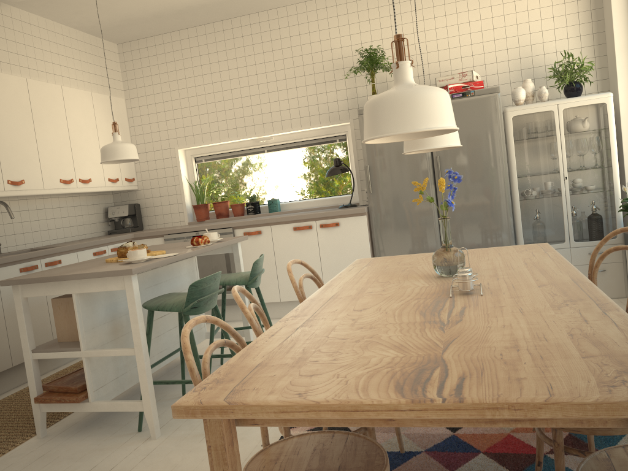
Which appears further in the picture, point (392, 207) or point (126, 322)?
point (392, 207)

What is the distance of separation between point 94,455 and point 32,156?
278cm

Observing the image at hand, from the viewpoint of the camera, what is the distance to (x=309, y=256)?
4.79 meters

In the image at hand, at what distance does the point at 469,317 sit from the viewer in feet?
4.50

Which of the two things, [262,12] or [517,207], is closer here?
[517,207]

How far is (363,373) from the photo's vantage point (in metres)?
1.07

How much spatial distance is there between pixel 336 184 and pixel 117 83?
2516mm

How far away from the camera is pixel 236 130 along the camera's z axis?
544 centimetres

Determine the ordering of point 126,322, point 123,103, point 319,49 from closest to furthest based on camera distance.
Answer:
point 126,322
point 319,49
point 123,103

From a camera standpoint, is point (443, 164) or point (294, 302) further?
point (294, 302)

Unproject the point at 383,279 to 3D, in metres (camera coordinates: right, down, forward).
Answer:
(0.26, 0.18, 2.07)

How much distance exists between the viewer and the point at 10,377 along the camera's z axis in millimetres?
3811

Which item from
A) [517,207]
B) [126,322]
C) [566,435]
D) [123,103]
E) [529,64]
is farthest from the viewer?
[123,103]

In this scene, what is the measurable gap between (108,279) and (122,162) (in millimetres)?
1000

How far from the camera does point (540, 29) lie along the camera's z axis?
4.60 metres

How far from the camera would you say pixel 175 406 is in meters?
1.02

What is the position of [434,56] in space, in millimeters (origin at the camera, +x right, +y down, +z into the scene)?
(1077, -1567, 4860)

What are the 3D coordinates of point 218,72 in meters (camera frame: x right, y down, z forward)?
(-0.96, -1.59, 5.43)

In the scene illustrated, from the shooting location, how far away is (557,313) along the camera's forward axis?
1316mm

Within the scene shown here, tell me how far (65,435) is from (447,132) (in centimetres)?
262

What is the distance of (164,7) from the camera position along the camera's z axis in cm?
484

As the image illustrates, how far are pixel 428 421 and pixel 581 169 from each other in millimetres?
3793

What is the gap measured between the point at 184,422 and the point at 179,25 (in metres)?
3.98
